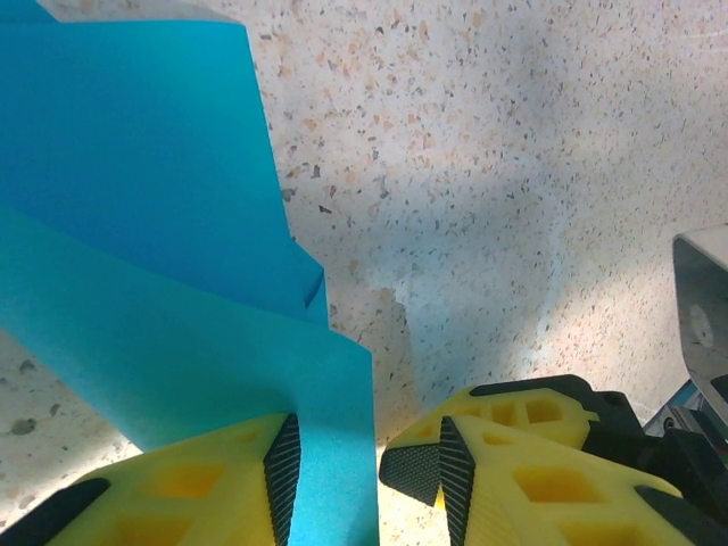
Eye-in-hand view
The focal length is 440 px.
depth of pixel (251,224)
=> 10.5 cm.
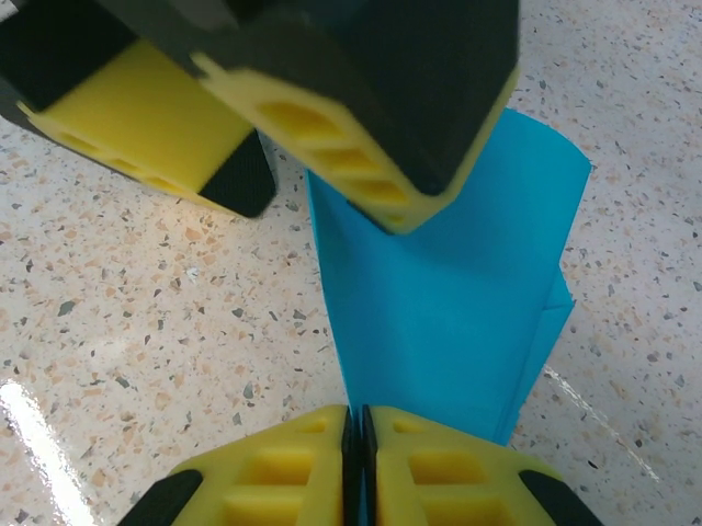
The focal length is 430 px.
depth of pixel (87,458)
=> 10.8 cm.
